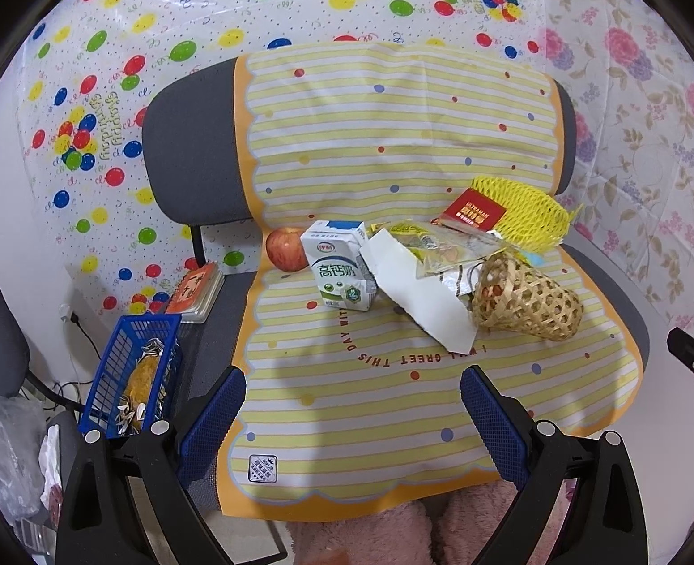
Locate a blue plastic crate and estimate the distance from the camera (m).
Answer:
(125,371), 0.261 m

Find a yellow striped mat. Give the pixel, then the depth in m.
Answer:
[349, 413], 0.247 m

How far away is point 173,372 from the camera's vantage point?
0.277 m

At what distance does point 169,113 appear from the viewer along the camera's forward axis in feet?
1.045

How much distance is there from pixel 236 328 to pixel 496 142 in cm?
50.0

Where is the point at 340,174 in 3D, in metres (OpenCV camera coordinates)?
(-0.010, -0.159, 0.387)

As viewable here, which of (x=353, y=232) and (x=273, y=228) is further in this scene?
(x=273, y=228)

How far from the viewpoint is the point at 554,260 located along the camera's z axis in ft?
1.343

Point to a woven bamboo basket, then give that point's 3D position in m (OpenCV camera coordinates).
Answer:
(528,301), at (0.192, 0.019, 0.247)

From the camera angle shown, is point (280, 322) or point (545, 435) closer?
point (545, 435)

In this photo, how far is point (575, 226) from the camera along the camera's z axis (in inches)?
23.04

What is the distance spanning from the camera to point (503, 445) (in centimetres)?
6.6

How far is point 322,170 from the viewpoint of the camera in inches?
15.09

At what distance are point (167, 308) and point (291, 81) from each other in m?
0.390

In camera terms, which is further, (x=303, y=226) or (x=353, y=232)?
(x=303, y=226)

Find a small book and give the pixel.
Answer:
[197,288]

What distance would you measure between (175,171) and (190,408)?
43.1 cm

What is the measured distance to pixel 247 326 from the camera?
353 mm

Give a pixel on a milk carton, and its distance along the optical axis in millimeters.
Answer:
(340, 269), 320 millimeters

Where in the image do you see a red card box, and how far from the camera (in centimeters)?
[474, 211], 38.2 centimeters

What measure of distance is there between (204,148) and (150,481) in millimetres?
440

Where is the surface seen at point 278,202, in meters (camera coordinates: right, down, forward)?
(-0.107, -0.126, 0.414)

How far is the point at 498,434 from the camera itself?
7.0 cm
